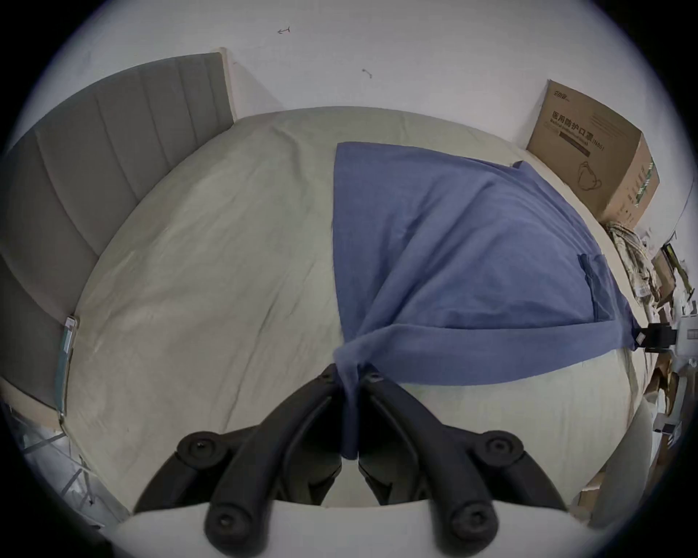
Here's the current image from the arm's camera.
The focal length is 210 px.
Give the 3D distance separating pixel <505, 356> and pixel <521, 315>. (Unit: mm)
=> 54 millimetres
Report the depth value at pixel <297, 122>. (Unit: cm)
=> 49.3 centimetres
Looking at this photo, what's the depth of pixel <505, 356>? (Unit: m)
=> 0.127 metres
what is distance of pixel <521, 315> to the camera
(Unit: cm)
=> 15.1 centimetres
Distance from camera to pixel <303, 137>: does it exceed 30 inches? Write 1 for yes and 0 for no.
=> 0
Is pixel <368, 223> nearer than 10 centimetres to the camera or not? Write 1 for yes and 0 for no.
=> 0
